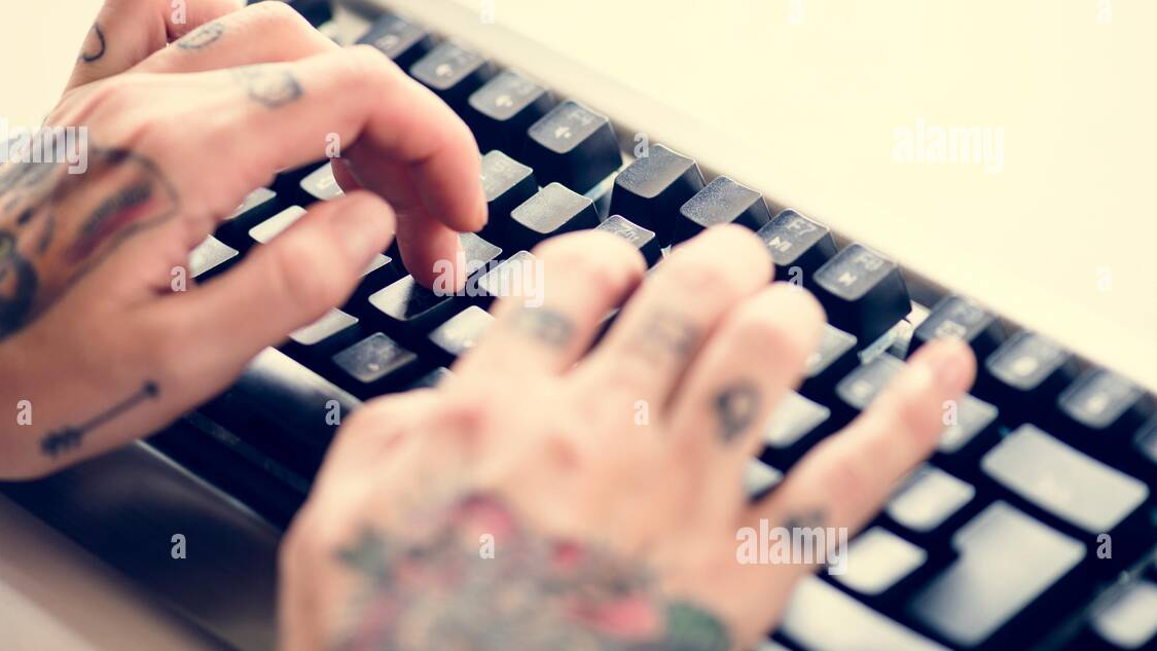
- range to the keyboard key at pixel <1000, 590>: 16.1 in.
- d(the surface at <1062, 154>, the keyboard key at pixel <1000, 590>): 6.5 in.
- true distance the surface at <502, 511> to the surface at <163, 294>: 3.6 in.
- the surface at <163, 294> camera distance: 17.5 in.
